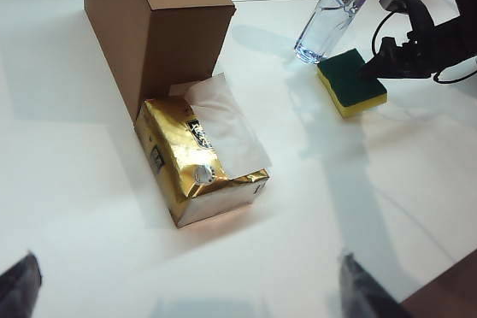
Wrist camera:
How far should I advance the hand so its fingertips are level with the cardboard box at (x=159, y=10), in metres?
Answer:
0.292
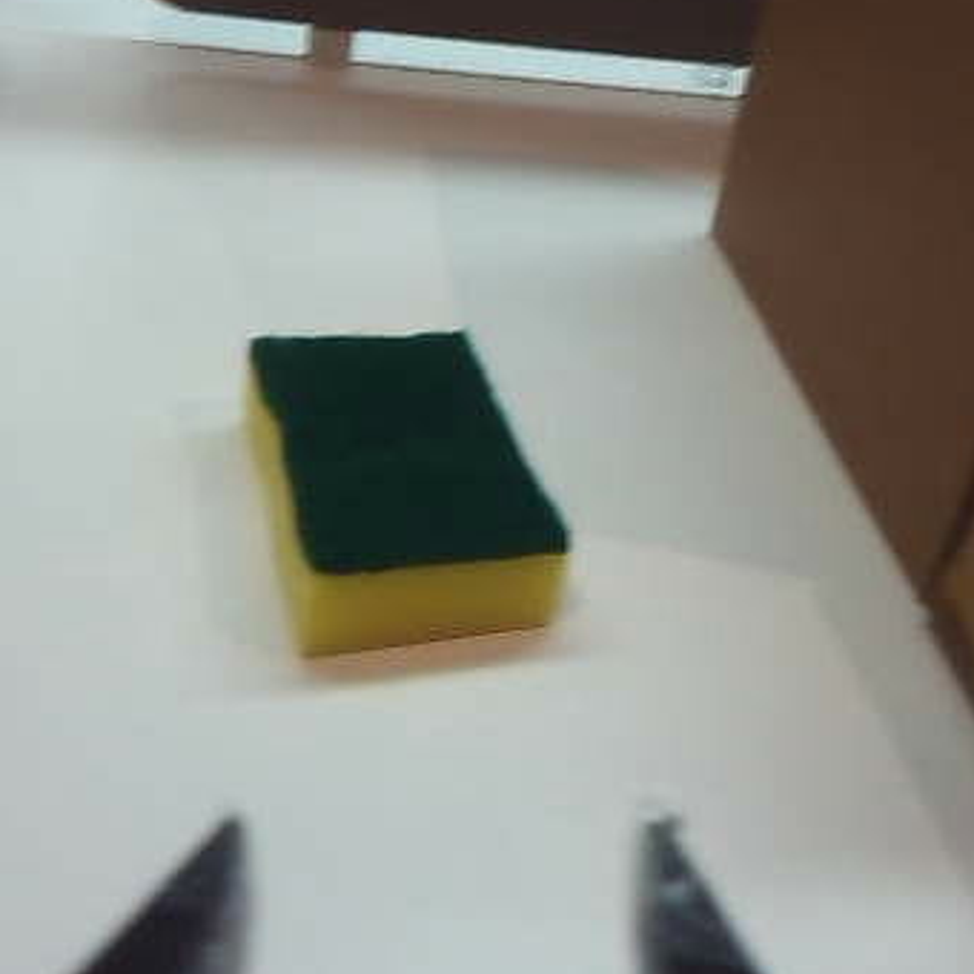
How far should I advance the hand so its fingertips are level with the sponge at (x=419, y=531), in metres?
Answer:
0.203
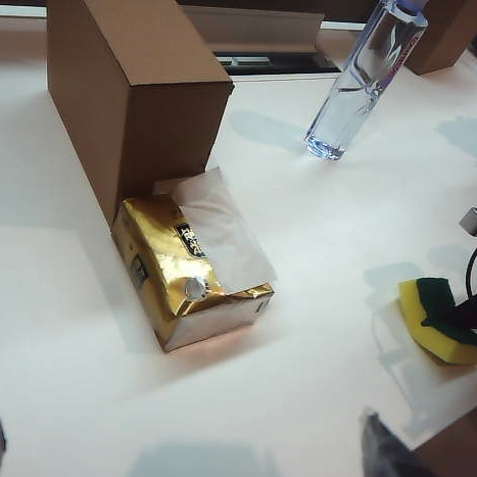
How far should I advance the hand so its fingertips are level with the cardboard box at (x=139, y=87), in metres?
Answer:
0.294
